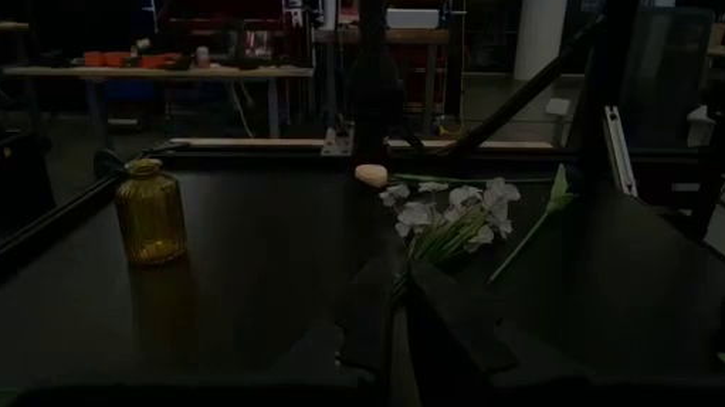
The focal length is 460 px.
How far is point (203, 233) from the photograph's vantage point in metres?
0.521

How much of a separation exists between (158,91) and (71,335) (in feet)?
12.854

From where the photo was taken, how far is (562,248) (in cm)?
49.3

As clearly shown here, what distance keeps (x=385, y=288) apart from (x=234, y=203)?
21.44 inches

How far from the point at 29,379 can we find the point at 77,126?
465.5 cm

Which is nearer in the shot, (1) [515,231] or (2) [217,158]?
(1) [515,231]

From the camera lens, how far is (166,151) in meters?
0.796

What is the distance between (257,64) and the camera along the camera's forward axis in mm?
3081

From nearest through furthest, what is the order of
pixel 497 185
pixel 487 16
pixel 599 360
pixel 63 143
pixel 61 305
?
pixel 599 360, pixel 61 305, pixel 497 185, pixel 63 143, pixel 487 16

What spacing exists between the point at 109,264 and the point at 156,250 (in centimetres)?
4.9

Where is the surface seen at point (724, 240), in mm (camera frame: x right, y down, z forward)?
(1881, 192, 2371)

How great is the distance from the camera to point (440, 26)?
2616mm

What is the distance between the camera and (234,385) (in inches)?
1.33

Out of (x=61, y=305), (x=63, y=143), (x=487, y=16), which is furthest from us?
(x=487, y=16)

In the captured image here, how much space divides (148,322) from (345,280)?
171 mm

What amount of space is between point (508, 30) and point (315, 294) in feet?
15.332

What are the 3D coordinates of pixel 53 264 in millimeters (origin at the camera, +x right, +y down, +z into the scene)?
(-310, 61, 455)

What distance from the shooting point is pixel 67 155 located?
3.475m

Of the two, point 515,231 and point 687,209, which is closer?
point 515,231

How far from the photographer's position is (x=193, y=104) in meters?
3.854

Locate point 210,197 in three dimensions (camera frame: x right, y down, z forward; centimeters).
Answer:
(-20.7, -0.8, 62.5)

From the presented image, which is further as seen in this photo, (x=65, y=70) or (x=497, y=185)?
(x=65, y=70)

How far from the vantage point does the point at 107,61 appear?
2.980 metres
